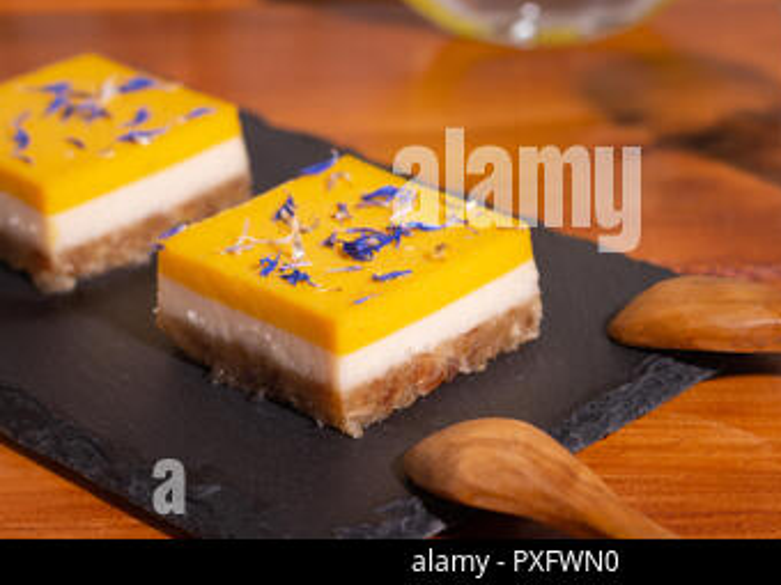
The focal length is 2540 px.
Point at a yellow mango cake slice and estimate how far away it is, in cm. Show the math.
Position in the image: (348, 290)
Edges: (159, 299), (536, 285)
Size in pixels = √((536 - 159)² + (299 - 285)²) = 377 px
Physical size ≈ 6.5 cm
Distance from the camera = focal length × physical size / size in pixels = 2540 × 6.5 / 377 = 43.8 cm
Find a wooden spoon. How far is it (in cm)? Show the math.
Position in the image: (522, 480)
Edges: (419, 443), (674, 535)
Size in pixels = √((674 - 419)² + (535 - 443)²) = 271 px
Physical size ≈ 4.3 cm
Distance from the camera = focal length × physical size / size in pixels = 2540 × 4.3 / 271 = 40.3 cm
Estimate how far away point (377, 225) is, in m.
0.45
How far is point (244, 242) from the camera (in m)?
0.44
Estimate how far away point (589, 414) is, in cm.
42.9
